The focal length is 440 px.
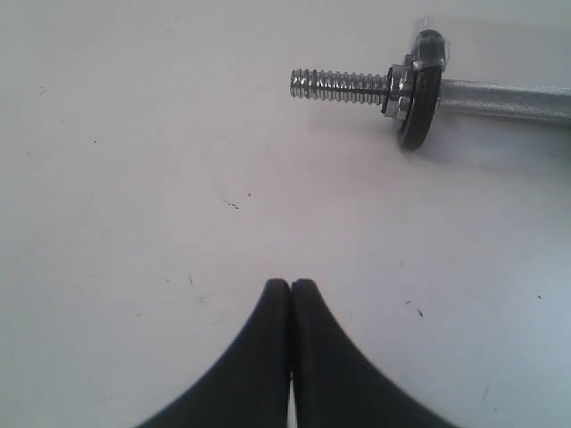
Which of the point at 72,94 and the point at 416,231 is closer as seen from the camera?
the point at 416,231

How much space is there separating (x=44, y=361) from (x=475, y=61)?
18.63 inches

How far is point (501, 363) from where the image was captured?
0.783 feet

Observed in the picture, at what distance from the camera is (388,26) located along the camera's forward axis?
21.46 inches

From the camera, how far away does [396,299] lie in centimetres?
26.6

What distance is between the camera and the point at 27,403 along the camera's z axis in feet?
0.740

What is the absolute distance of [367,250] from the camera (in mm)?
292

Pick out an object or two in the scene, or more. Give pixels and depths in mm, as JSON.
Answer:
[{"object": "disc", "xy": [419, 99], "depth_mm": 316}, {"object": "bar", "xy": [339, 86], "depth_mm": 355}]

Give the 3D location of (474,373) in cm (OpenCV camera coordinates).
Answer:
(10.1, 9.5, 23.6)

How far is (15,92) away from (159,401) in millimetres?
352

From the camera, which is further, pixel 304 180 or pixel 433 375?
pixel 304 180

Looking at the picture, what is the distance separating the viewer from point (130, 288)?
0.272 meters

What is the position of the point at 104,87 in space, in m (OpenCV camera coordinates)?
(-0.178, -0.106, 0.439)

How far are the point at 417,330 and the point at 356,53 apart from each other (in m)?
0.337

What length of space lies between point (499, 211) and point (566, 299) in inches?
2.88

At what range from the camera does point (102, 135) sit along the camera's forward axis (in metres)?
0.381

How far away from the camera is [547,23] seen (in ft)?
1.809

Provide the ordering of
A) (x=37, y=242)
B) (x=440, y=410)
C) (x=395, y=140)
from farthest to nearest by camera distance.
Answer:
(x=395, y=140) > (x=37, y=242) > (x=440, y=410)
